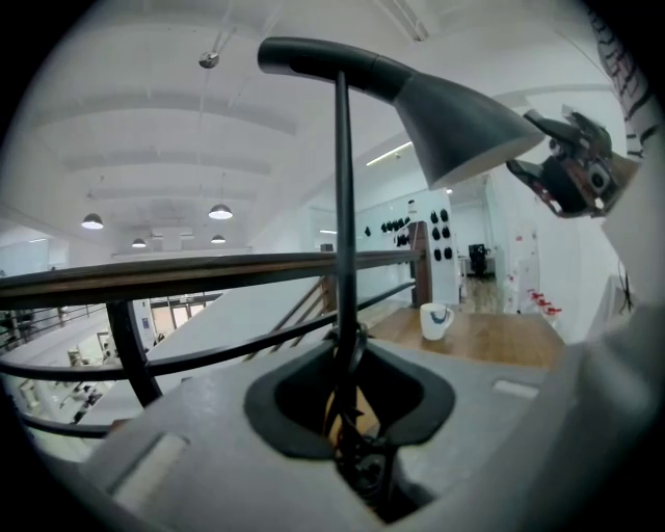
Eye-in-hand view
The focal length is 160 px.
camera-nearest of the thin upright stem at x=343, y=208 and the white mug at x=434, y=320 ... thin upright stem
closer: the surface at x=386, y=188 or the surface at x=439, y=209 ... surface at x=439, y=209
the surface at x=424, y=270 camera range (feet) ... 4.7
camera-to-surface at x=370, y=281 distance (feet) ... 14.4
